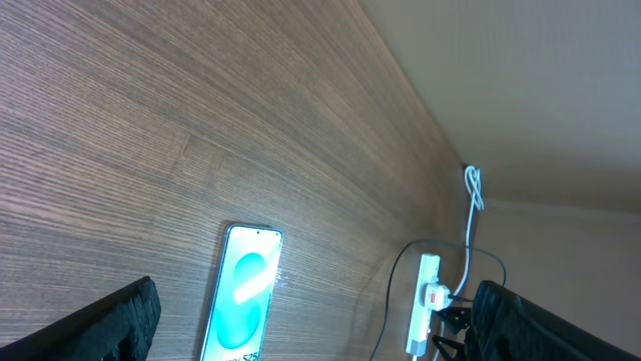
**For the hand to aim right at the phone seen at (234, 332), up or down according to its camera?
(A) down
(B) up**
(A)

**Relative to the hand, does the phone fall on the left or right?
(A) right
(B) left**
(B)

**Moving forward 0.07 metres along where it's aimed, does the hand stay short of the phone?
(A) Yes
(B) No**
(A)

